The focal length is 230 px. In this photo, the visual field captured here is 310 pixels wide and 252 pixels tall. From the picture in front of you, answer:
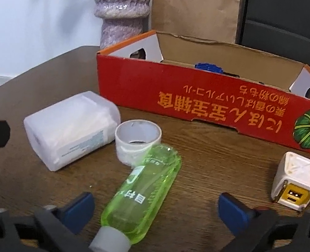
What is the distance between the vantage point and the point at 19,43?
28.91 inches

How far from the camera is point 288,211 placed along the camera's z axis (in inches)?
6.63

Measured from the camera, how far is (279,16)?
365 millimetres

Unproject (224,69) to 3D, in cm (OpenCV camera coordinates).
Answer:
(14.5, -12.0, 45.1)

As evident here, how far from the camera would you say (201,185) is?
19.6cm

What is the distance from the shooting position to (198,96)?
26.1 cm

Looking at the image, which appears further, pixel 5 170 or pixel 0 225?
pixel 5 170

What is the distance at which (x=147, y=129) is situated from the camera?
0.752ft

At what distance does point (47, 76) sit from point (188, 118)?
0.974 feet

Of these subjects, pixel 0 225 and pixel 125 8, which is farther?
pixel 125 8

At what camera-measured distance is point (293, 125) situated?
235 millimetres

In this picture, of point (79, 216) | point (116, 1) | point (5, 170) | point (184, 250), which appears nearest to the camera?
point (79, 216)

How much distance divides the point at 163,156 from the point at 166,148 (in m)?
0.010

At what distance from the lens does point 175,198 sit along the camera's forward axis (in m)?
0.182

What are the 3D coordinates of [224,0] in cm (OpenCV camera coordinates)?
(14.8, -27.5, 42.4)

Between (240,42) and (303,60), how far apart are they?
14.3 centimetres

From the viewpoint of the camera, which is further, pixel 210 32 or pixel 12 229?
pixel 210 32

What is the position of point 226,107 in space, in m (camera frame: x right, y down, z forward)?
(0.083, -0.022, 0.257)

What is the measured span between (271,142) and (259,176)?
2.82 inches

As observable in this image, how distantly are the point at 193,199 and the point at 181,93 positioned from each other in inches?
5.16

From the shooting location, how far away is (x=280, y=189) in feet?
0.558

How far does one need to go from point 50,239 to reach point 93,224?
9.8 centimetres

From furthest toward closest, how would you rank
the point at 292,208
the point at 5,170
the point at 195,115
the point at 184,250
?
the point at 195,115
the point at 5,170
the point at 292,208
the point at 184,250
